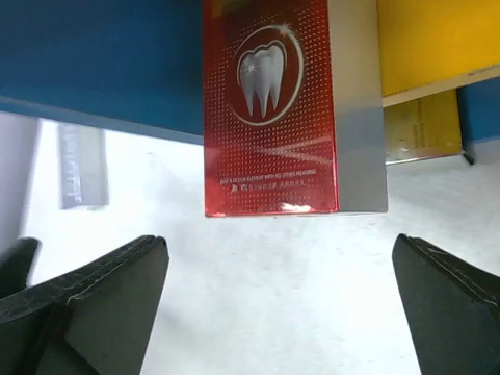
**What's the lateral misalignment of the red box near column 295, row 142 relative to the jaws? [inches] Number only. Positive means right.**
0.3

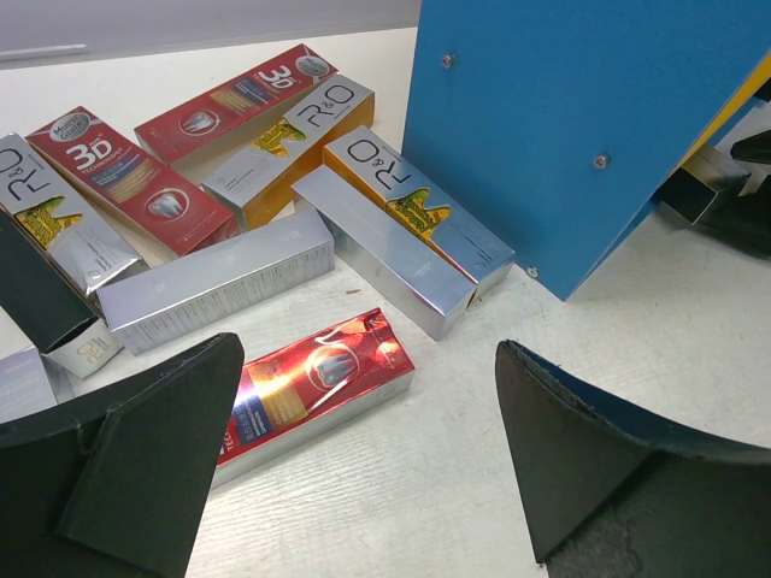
**What's the lateral misalignment of the red-and-silver box near column 194, row 137 relative to the jaws? [inches] Number only. Use signs: + is right.**
-6.5

